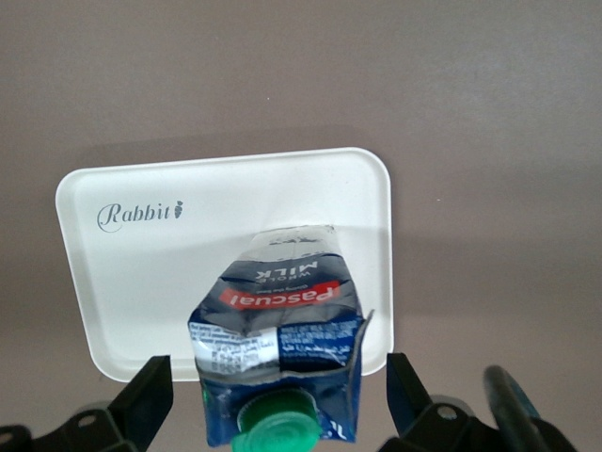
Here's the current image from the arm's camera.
### Work out how far point (548, 66) is from the camera's viewpoint. Reply in plain English.
From where the picture was taken, point (548, 66) is about 292 mm away.

### Now determine: point (425, 338) or point (542, 129), which is farther from the camera? Reply in plain English.
Given point (425, 338) and point (542, 129), the farther one from the lens is point (425, 338).

### Compute the depth of point (280, 163) in camera coordinates. Reply in plain English.
The distance from the camera to point (280, 163) is 318 mm.

